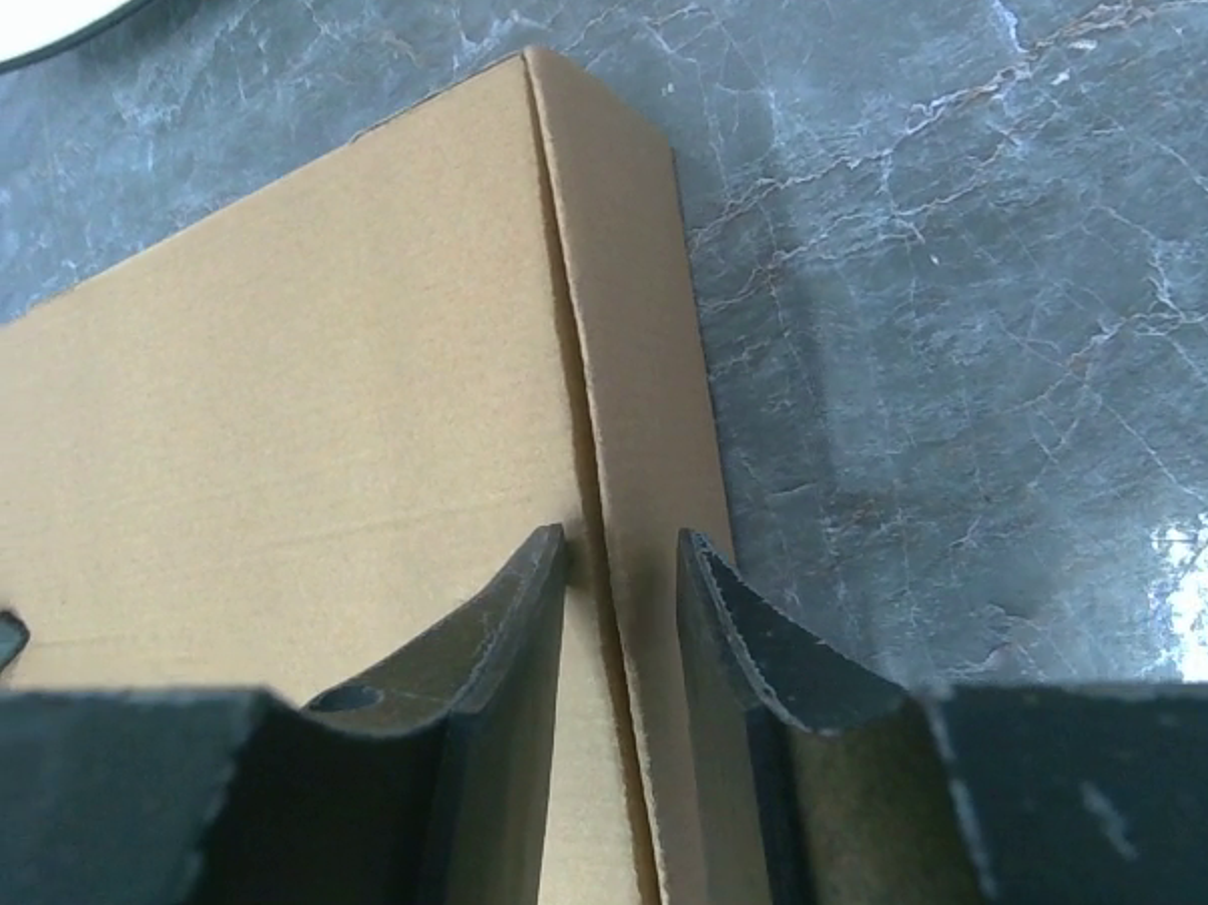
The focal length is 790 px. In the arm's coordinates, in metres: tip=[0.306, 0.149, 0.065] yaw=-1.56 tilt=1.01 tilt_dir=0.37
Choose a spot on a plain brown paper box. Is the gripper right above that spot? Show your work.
Plain brown paper box: pixel (285, 434)
Spot straight below the gripper: (622, 547)
Gap right in the picture ≈ -0.089 m
Gap up in the picture ≈ 0.025 m
Picture right, in the arm's axes = (cos(yaw), sin(yaw)) = (cos(-1.56), sin(-1.56)) = (0.011, -1.000)
Picture up, in the arm's axes = (-sin(yaw), cos(yaw)) = (1.000, 0.011)
Move = gap right × picture right + gap up × picture up = -0.089 × (0.011, -1.000) + 0.025 × (1.000, 0.011) = (0.024, 0.089) m
New position = tip + move = (0.306, 0.149) + (0.024, 0.089) = (0.330, 0.238) m
Distance to move = √(0.024² + 0.089²) = 0.092 m
Lined up (within 0.02 m)? 0.092 ≥ 0.02, so no
